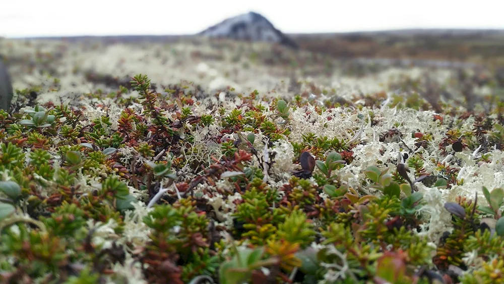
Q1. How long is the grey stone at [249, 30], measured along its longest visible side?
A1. approximately 0.88 meters

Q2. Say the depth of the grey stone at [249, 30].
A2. approximately 4.47 meters

